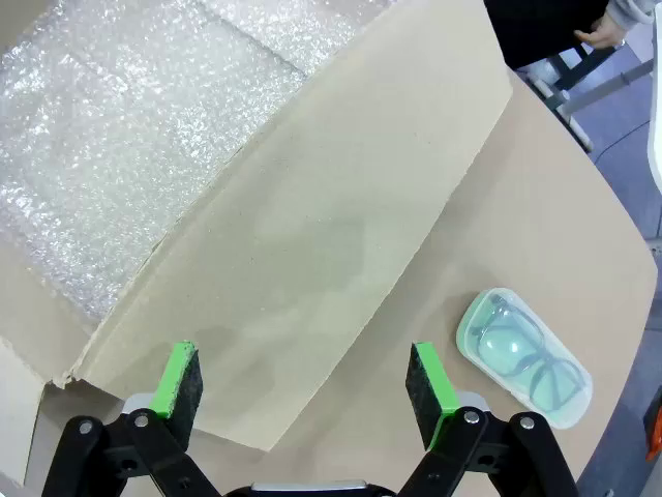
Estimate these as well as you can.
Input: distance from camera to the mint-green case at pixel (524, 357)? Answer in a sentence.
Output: The distance from the camera to the mint-green case at pixel (524, 357) is 0.260 metres.
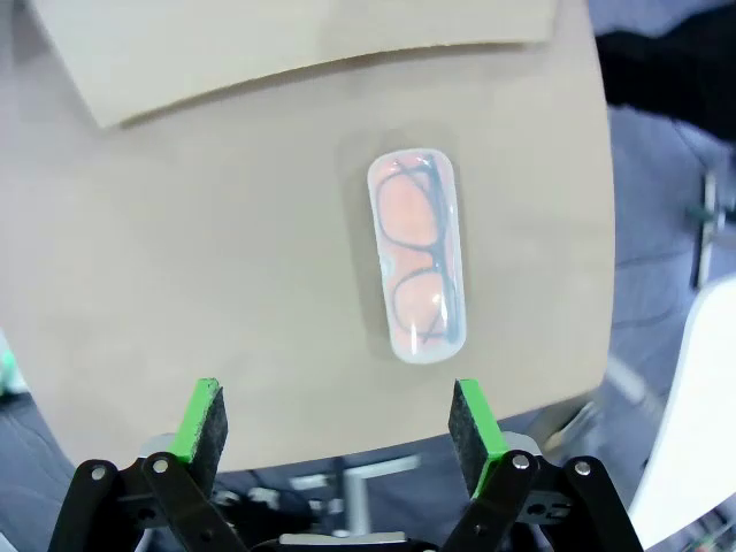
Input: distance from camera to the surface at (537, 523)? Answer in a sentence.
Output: The distance from the camera to the surface at (537, 523) is 0.088 metres.
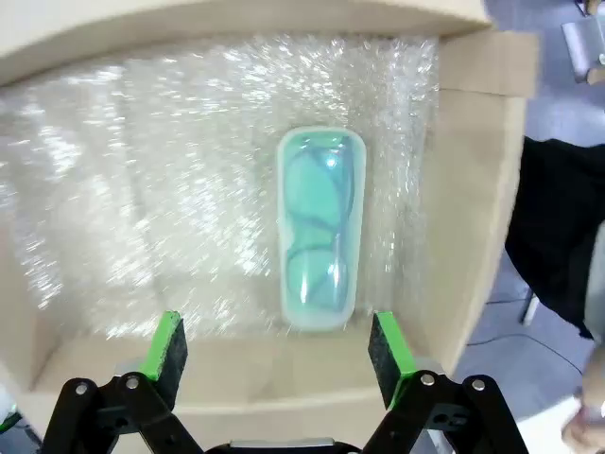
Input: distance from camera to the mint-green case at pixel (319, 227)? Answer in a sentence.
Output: The distance from the camera to the mint-green case at pixel (319, 227) is 0.237 metres.
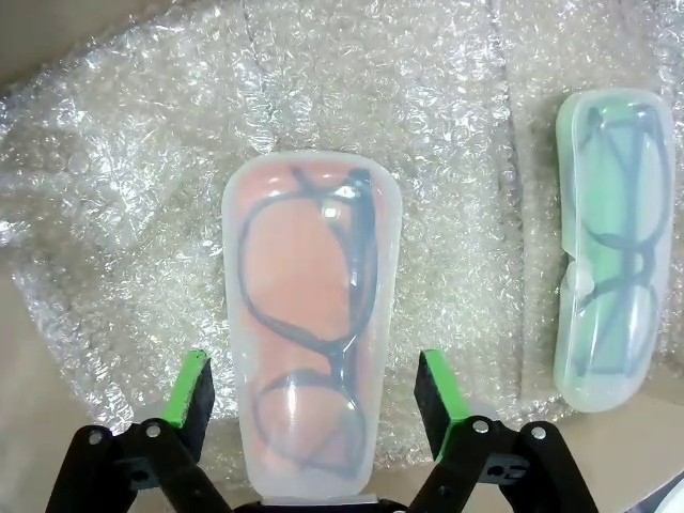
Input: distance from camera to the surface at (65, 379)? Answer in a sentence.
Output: The distance from the camera to the surface at (65, 379) is 0.143 metres.
